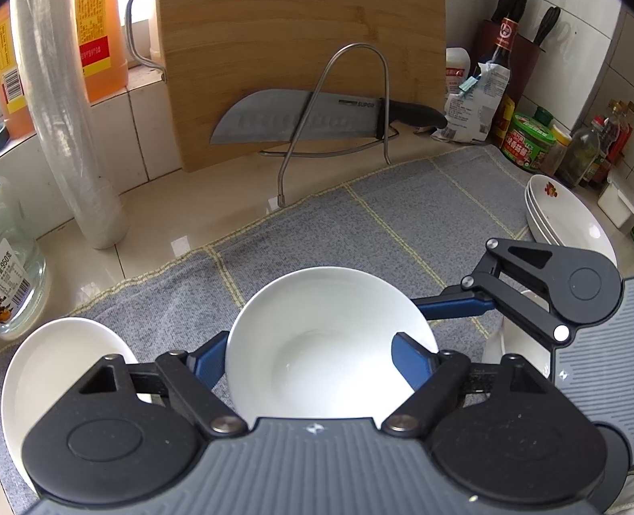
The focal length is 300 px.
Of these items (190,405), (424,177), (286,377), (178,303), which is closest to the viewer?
(190,405)

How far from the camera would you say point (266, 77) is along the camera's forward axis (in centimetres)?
20.9

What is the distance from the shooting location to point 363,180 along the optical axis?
318 millimetres

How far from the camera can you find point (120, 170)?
250mm

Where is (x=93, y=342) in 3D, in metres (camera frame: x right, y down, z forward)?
(-0.127, 0.048, 0.130)

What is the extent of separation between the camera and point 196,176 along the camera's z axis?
29.5 centimetres

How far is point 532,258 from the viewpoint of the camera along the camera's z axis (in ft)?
0.428

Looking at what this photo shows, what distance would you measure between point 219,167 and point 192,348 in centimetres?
20.5

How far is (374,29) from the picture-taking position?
0.787 ft

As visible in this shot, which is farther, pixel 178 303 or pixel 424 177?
pixel 424 177

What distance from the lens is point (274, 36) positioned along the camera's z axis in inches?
7.57

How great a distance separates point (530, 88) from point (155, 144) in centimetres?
69.3

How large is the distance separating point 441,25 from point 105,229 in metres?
0.460

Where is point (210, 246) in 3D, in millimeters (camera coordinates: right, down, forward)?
(-88, -10, 237)

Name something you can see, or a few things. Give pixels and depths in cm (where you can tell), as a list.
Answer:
- wire rack [358, 104]
- grey grid-pattern cloth [358, 237]: 26.7 cm
- cleaver [294, 122]: 24.1 cm

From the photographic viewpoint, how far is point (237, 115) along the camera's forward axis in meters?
0.206

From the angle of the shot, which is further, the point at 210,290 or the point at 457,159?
the point at 457,159

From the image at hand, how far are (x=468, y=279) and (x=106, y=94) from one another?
324 millimetres
